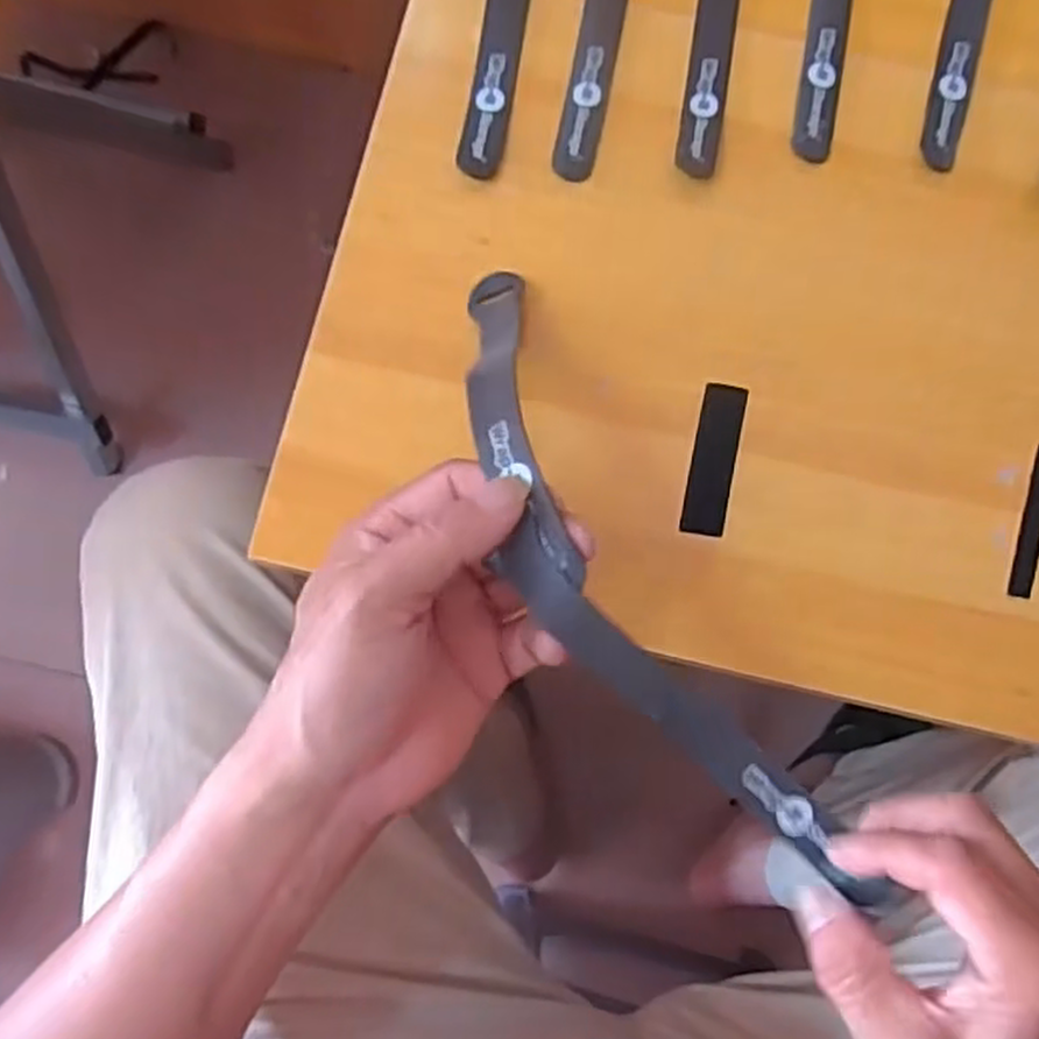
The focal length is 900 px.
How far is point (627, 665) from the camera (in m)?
0.307
